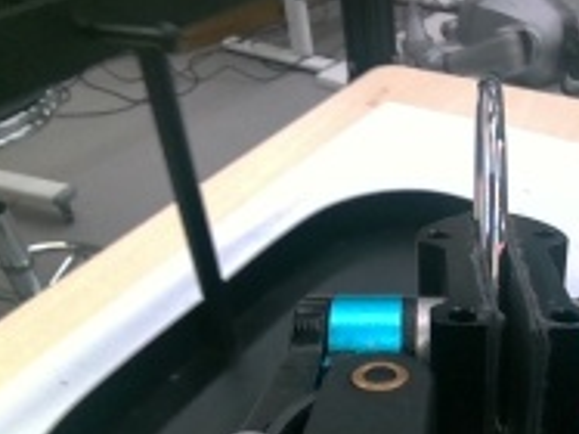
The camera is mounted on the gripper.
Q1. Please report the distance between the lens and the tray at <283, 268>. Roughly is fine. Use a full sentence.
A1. The distance between the lens and the tray at <283, 268> is 0.4 meters.

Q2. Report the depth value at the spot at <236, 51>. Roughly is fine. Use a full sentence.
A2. In camera coordinates, the spot at <236, 51> has a depth of 2.5 meters.

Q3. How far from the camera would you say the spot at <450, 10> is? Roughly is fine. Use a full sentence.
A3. The distance between the lens and the spot at <450, 10> is 2.5 meters.

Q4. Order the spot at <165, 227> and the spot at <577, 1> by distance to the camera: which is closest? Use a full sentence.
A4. Comparing how far the spot at <165, 227> and the spot at <577, 1> are from the camera, the nearer is the spot at <165, 227>.

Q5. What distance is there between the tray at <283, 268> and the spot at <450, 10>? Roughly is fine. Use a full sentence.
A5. The vector from the tray at <283, 268> to the spot at <450, 10> has a length of 2.3 meters.

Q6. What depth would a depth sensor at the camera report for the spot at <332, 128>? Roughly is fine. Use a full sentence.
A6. Measured from the camera, the spot at <332, 128> is 0.6 meters away.

